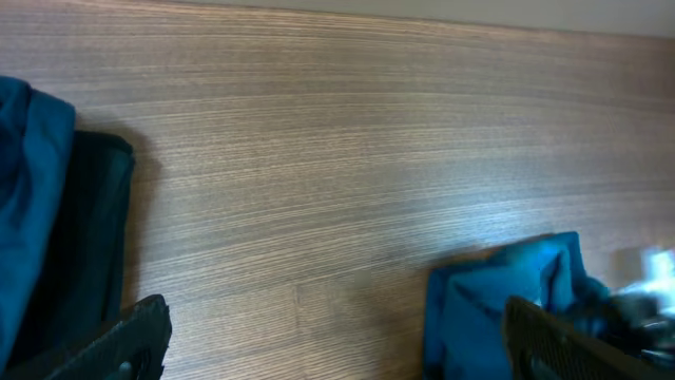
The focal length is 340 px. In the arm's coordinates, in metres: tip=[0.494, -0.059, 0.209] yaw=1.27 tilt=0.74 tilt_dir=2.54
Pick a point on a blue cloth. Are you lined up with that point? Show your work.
Blue cloth: pixel (25, 201)
Spot straight below the gripper: (269, 285)
Gap right in the picture ≈ -0.148 m
Gap up in the picture ≈ 0.048 m
Picture right, in the arm's axes = (cos(yaw), sin(yaw)) = (cos(1.27), sin(1.27)) = (0.296, 0.955)
Picture up, in the arm's axes = (-sin(yaw), cos(yaw)) = (-0.955, 0.296)
Move = gap right × picture right + gap up × picture up = -0.148 × (0.296, 0.955) + 0.048 × (-0.955, 0.296) = (-0.090, -0.127) m
Goal = tip + move = (0.494, -0.059) + (-0.090, -0.127) = (0.404, -0.186) m
Distance to move = √((-0.090)² + (-0.127)²) = 0.156 m
Lined up (within 0.02 m)? 0.156 ≥ 0.02, so no
